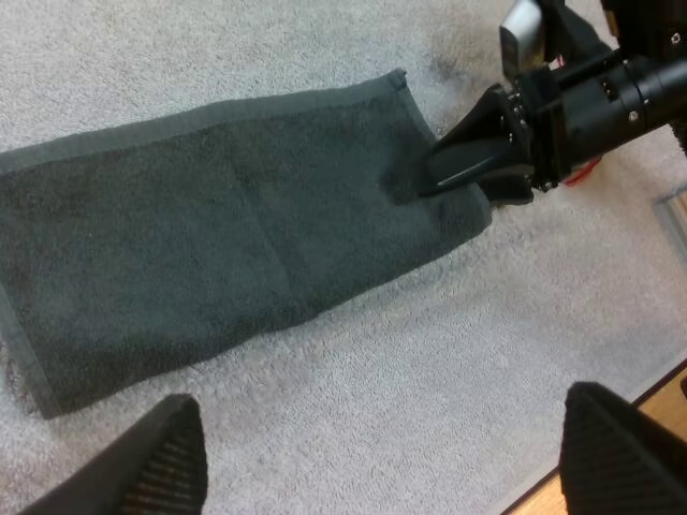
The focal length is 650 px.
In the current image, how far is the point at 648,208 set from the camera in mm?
570

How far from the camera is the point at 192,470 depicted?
3.77 inches

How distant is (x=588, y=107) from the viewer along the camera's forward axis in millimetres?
370

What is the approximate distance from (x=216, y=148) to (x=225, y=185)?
23mm

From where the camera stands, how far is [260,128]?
1.317ft

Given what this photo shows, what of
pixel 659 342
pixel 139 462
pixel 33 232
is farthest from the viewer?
pixel 659 342

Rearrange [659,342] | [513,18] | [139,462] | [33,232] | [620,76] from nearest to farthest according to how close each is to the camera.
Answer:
[139,462] < [33,232] < [620,76] < [513,18] < [659,342]

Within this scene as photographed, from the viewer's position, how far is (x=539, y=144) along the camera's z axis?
37.5 cm

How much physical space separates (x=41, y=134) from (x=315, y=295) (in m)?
0.167

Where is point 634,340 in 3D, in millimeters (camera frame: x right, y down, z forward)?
(213, 55, 507)

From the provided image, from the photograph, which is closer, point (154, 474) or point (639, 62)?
point (154, 474)

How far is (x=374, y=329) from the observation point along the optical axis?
395 millimetres

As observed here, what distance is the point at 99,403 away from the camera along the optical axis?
0.308m

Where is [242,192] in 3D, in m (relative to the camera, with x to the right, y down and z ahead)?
(-0.067, -0.045, 0.380)

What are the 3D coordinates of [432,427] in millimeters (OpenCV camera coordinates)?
(45, 95, 393)

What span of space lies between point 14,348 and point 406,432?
8.31 inches

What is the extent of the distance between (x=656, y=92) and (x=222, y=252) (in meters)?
0.256

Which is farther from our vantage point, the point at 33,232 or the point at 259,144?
the point at 259,144

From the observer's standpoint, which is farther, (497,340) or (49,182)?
(497,340)

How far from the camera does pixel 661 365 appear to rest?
513 millimetres

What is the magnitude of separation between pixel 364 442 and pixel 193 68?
24.2 cm

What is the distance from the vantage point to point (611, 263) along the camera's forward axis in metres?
0.522

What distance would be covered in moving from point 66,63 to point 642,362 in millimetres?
442
